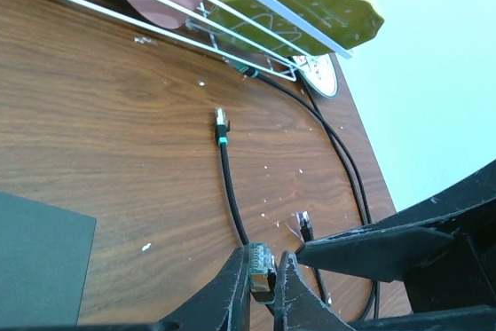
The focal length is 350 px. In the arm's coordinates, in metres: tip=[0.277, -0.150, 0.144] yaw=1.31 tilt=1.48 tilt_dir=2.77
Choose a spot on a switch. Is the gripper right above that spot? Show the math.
Switch: pixel (30, 259)
Going straight down, the gripper lands at: (110, 314)
Offset right in the image ≈ -0.059 m
Offset up in the image ≈ 0.010 m
Image right, in the arm's axes = (cos(yaw), sin(yaw)) = (cos(1.31), sin(1.31)) = (0.258, 0.966)
Image up, in the arm's axes = (-sin(yaw), cos(yaw)) = (-0.966, 0.258)
Move = offset right × image right + offset up × image up = -0.059 × (0.258, 0.966) + 0.010 × (-0.966, 0.258) = (-0.025, -0.054) m
Target = tip + move = (0.277, -0.150) + (-0.025, -0.054) = (0.252, -0.204) m
Length of the move = √((-0.025)² + (-0.054)²) = 0.060 m
Lined up (within 0.02 m)? 0.060 ≥ 0.02, so no
